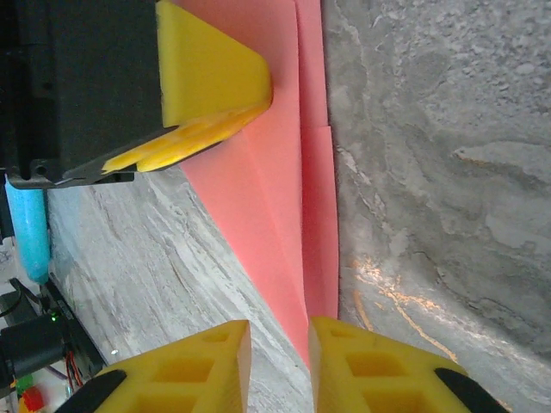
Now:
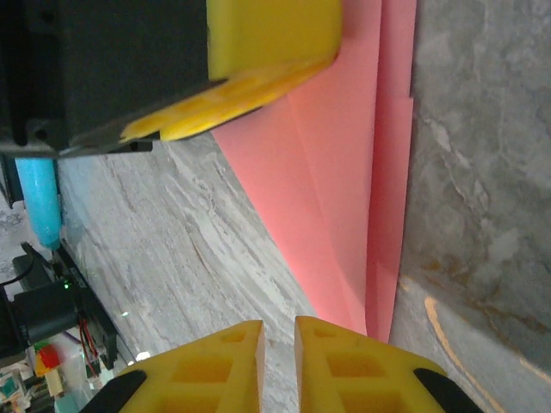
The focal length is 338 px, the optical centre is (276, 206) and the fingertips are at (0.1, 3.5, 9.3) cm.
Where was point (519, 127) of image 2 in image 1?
[397, 153]
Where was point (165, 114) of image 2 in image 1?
[136, 152]
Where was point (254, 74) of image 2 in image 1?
[200, 121]
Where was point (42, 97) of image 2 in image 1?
[42, 144]
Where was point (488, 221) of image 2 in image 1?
[386, 224]
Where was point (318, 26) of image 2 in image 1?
[250, 83]
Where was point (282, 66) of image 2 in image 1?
[221, 114]
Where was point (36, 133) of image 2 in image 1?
[37, 170]
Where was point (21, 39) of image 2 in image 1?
[28, 102]
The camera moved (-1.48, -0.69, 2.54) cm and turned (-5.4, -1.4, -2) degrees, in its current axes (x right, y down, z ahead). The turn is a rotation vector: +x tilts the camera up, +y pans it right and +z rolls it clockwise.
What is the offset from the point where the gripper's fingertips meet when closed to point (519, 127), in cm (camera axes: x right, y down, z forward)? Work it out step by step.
Match in image 1: (397, 153)
Lens distortion: small
With the camera's turn undone = (397, 153) rotated by (5.4, 1.4, 2) degrees = (411, 124)
Parallax in x = 411 - 519 = -108 px
Pixels from centre = 411 - 276 = 135 px
Depth = (focal length * move right - pixels from centre * move ahead) / parallax = (338 * (-1.48) - 135 * 2.54) / (-108) = (-500.24 - 342.9) / (-108) = -843.14 / (-108) = 7.8 cm
Right of the camera = (x - centre x) * depth / focal length = (519 - 276) * 7.8 / 338 = 5.6 cm
Down from the camera = (y - centre y) * depth / focal length = (127 - 206) * 7.8 / 338 = -1.8 cm
From the fingertips = (right, down, depth) - fingertips = (5.6, -1.8, 7.8) - (0.1, 3.5, 9.3) = (5.5, -5.3, -1.5) cm
If I closed now, would that point be between the fingertips? no
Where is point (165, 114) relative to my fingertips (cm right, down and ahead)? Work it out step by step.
Match in image 1: (136, 152)
Lens distortion: small
With the camera's turn undone = (136, 152) rotated by (5.4, 1.4, 2) degrees = (145, 115)
Parallax in x = 145 - 165 = -20 px
Pixels from centre = 145 - 276 = -131 px
Depth = (focal length * move right - pixels from centre * move ahead) / parallax = (338 * (-1.48) - (-131) * 2.54) / (-20) = (-500.24 - (-332.74)) / (-20) = -167.5 / (-20) = 8.4 cm
Right of the camera = (x - centre x) * depth / focal length = (165 - 276) * 8.4 / 338 = -2.8 cm
Down from the camera = (y - centre y) * depth / focal length = (114 - 206) * 8.4 / 338 = -2.3 cm
From the fingertips = (right, down, depth) - fingertips = (-2.8, -2.3, 8.4) - (0.1, 3.5, 9.3) = (-2.9, -5.8, -0.9) cm
If I closed now, would that point be between the fingertips? no
